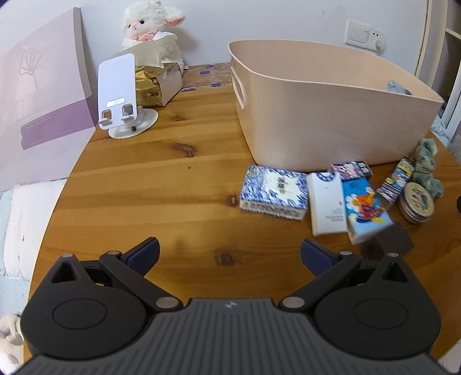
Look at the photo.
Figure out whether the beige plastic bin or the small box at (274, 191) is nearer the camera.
The beige plastic bin
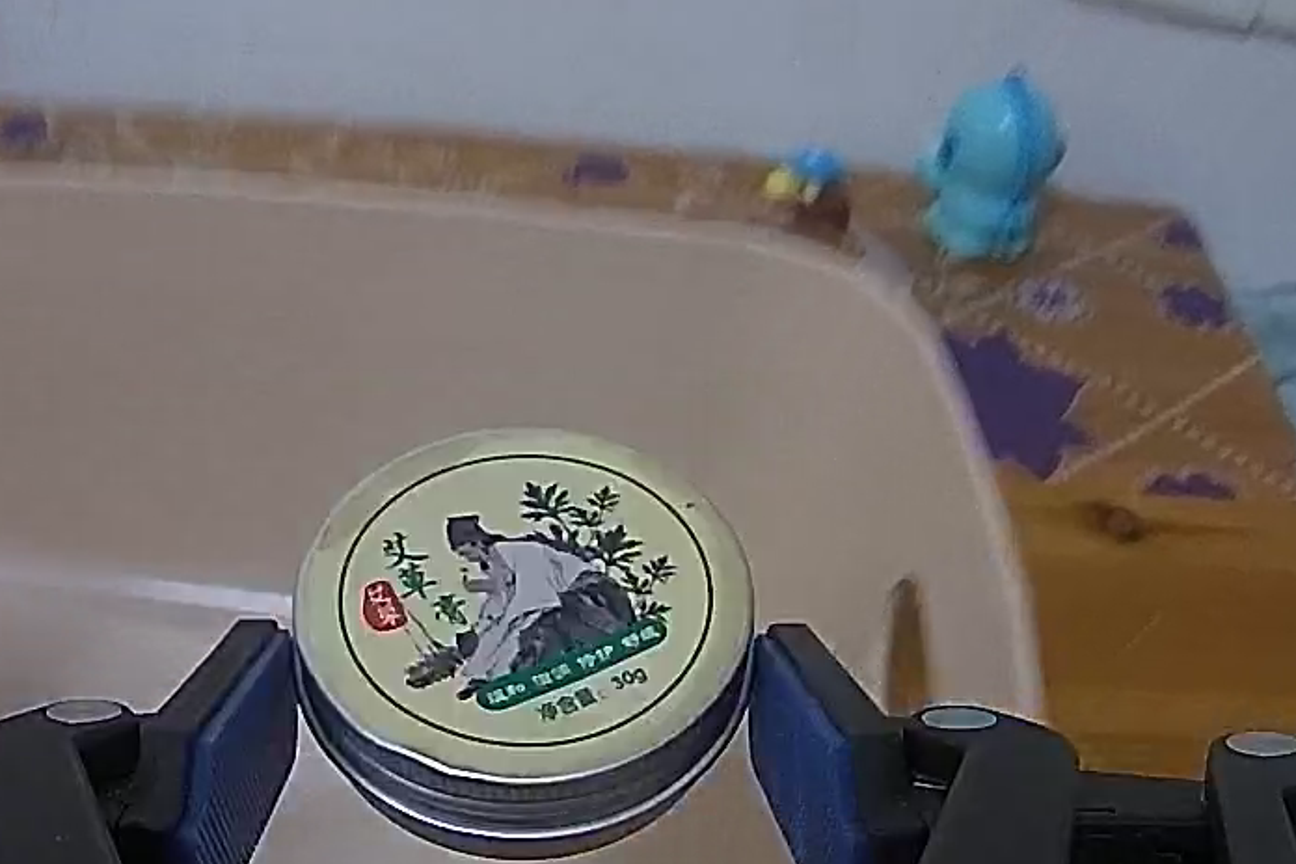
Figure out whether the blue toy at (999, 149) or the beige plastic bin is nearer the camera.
The beige plastic bin
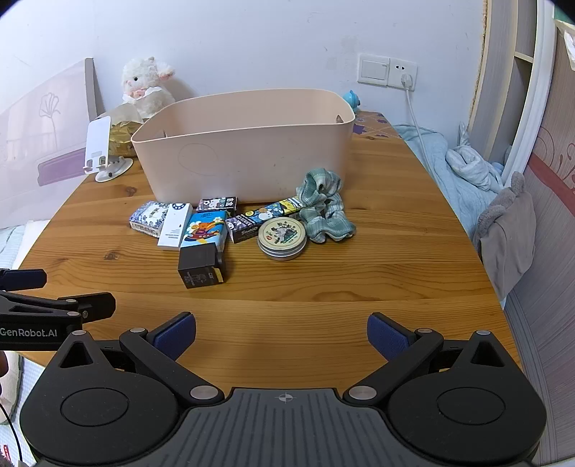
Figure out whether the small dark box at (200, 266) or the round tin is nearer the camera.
The small dark box
